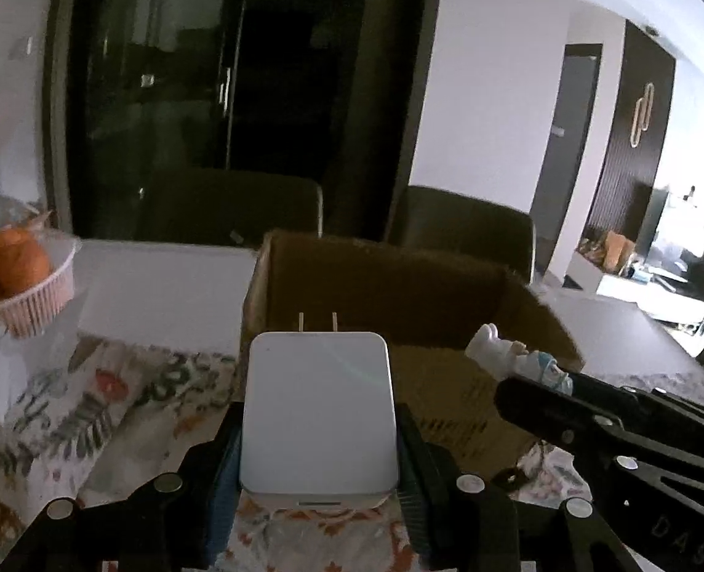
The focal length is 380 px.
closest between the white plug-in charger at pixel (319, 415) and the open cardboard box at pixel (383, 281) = white plug-in charger
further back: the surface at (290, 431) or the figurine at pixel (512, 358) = figurine at pixel (512, 358)
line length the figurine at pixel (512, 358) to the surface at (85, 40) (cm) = 184
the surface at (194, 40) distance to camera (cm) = 117
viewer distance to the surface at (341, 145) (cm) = 155
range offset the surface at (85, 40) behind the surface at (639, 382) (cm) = 57
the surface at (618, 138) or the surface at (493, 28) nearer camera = surface at (493, 28)
